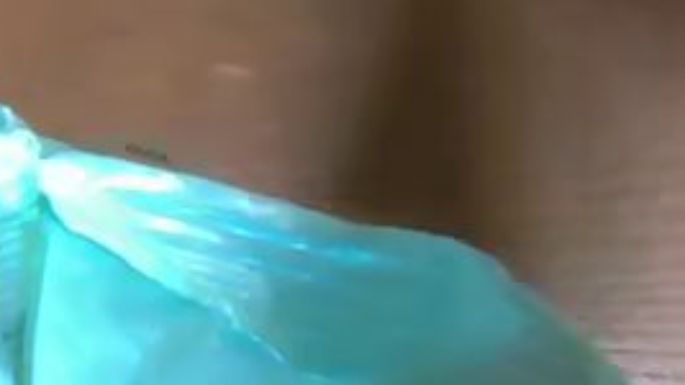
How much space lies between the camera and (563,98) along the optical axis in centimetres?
20.9

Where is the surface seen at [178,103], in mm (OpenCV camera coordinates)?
(-48, -26, 241)

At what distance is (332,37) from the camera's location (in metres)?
0.226

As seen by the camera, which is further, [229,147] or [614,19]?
[229,147]

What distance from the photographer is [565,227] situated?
0.210 meters

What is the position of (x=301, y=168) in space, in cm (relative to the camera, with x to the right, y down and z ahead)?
(-1.2, -0.6, 22.9)

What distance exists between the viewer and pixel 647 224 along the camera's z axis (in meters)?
0.205

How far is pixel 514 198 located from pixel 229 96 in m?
0.081

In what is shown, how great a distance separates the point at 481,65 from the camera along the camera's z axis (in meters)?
0.215

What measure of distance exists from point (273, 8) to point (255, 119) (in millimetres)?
30

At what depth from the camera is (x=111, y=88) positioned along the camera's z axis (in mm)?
248

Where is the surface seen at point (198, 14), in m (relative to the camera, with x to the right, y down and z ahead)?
(-0.041, -0.051, 0.238)

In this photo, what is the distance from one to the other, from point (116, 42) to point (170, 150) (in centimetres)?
3.8

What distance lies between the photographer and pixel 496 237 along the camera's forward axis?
0.706ft

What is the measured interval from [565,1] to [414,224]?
0.062 metres

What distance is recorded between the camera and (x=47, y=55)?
0.255 m

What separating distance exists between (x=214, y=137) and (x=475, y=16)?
7.6 cm

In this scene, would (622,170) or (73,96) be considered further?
(73,96)

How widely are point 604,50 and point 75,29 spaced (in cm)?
14.8

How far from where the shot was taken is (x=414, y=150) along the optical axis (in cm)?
22.1

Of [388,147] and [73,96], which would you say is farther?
[73,96]
